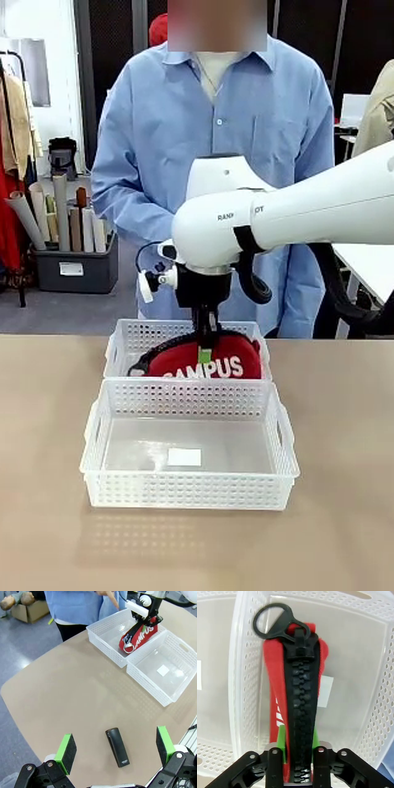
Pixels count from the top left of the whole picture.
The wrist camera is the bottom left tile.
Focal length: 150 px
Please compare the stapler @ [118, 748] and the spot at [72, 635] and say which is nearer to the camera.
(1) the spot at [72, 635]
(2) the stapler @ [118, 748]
(2) the stapler @ [118, 748]
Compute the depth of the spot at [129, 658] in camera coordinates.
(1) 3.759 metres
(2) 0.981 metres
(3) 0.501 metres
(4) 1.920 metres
(3) 0.501 metres
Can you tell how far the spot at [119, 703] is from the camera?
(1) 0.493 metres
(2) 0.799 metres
(1) 0.493 metres
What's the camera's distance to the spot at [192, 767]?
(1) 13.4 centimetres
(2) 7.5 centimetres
(2) 7.5 centimetres
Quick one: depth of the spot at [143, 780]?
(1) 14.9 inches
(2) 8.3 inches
(1) 14.9 inches
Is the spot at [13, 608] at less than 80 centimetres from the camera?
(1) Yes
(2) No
(2) No
